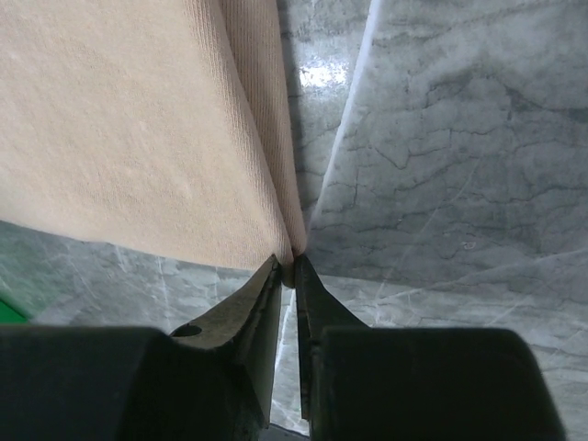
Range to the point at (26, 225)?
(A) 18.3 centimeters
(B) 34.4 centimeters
(A)

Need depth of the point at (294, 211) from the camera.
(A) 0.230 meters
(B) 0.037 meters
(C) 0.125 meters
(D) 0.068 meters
(C)

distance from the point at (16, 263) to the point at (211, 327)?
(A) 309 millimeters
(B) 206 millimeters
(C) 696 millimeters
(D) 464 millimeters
(A)

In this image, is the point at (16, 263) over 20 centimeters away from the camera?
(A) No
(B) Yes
(B)

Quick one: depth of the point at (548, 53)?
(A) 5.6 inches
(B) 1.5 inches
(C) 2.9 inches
(C)

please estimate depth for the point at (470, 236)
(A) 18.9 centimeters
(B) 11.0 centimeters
(B)

